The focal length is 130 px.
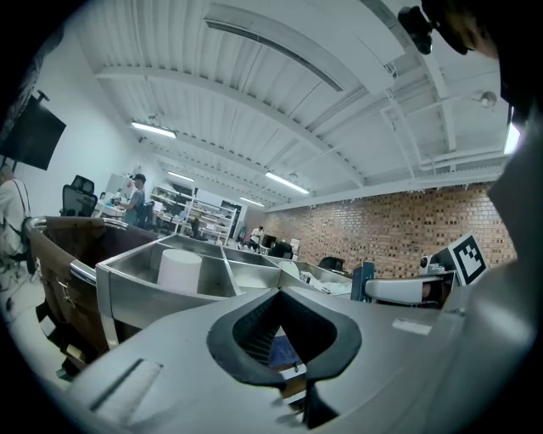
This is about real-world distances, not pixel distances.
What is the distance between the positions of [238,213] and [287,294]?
438.2 cm

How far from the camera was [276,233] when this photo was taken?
4.716 meters

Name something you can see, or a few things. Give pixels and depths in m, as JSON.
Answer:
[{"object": "white cup", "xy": [179, 269], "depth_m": 0.181}]

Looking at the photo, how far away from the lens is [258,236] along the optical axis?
4252 mm

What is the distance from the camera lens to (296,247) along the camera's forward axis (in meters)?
3.530

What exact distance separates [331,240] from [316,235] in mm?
472

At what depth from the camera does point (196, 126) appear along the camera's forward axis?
207.6cm

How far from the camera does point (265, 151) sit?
2.524m

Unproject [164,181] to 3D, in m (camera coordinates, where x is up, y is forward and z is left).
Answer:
(1.307, 3.715, 3.908)

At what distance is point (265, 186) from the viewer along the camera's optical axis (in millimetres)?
4227

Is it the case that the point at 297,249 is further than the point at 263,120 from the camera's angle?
Yes

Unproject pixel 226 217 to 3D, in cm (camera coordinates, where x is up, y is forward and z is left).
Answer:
(1.8, 430.7, 158.8)

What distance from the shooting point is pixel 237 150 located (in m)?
2.700

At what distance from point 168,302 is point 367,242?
101.81 inches

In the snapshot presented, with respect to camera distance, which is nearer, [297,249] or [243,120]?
[243,120]

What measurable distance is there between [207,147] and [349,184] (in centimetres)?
347.3

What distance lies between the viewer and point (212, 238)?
14.118ft
